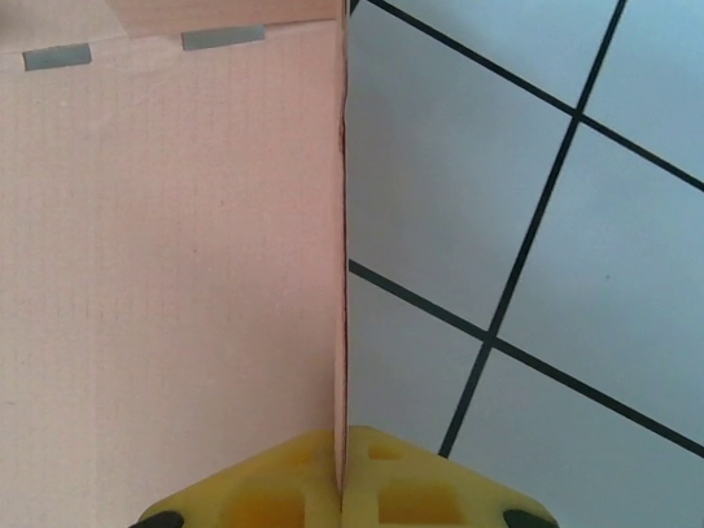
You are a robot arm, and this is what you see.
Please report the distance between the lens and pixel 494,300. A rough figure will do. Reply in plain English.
Measured from the camera, pixel 494,300 is 0.19 meters away.
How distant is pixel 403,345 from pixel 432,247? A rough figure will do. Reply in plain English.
The segment joining pixel 432,247 and pixel 403,345 has a length of 0.04 meters.
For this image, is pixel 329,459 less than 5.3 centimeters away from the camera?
No.
